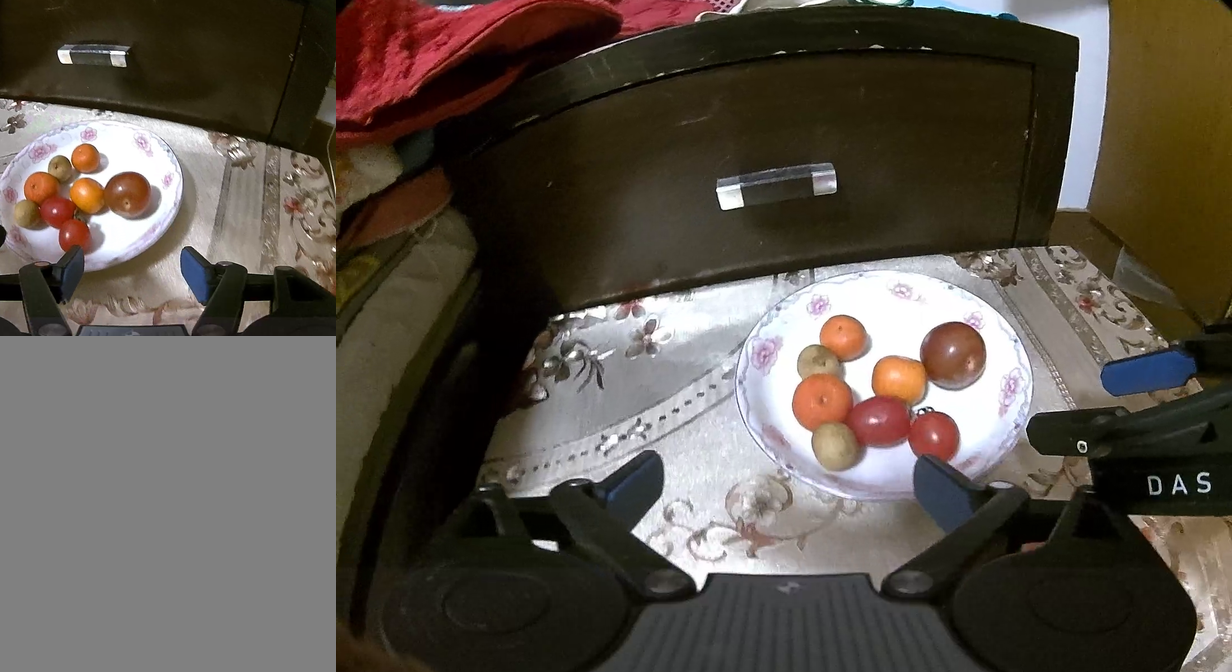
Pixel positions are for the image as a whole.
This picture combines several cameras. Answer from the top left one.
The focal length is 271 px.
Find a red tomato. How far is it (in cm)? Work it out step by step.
Position in the image: (75, 235)
Opposite edges: (58, 235), (90, 235)
Size in the image = 90 - 58 = 32 px
Actual size ≈ 2.6 cm
Distance = focal length * actual size / size in the image = 271 * 2.6 / 32 = 22.0 cm
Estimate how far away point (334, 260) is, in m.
0.200
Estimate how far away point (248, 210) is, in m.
0.249
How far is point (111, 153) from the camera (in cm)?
29.7
